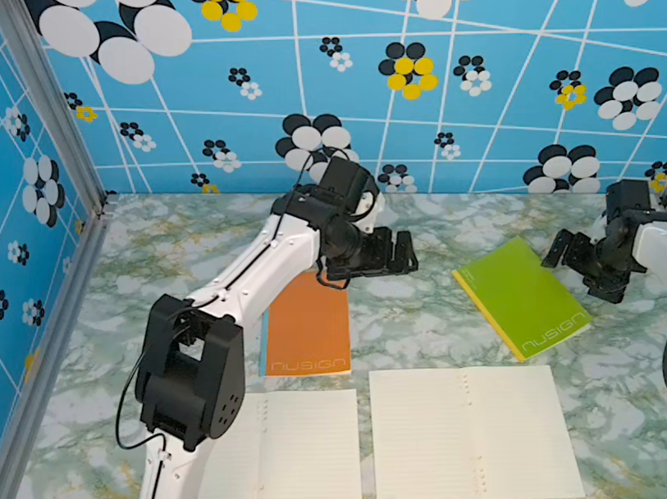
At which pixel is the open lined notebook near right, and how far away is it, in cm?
(465, 433), 92.7 cm
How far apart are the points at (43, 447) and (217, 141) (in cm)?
60.8
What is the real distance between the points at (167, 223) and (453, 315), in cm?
58.3
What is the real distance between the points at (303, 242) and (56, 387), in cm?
55.4
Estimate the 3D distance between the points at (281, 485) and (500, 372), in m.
0.40
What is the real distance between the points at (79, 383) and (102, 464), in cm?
15.7
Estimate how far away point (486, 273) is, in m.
1.11
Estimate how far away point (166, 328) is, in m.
0.57
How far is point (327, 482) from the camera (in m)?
0.86
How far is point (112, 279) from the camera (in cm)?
110.6
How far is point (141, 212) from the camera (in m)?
1.22
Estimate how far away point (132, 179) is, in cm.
124.3
